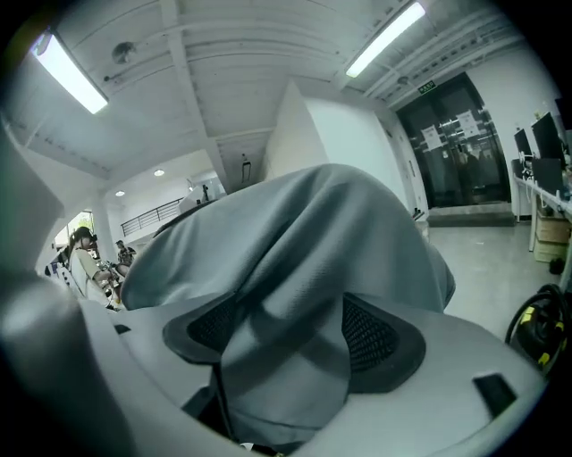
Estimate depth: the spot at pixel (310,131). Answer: Approx. 1.45 m.
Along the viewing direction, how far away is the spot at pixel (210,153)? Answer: Approx. 2.28 m.
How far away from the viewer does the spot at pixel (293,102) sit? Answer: Approx. 1.48 m.
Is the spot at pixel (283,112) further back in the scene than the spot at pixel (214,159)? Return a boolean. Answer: False
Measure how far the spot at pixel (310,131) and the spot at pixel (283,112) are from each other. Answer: Approx. 0.83 m.
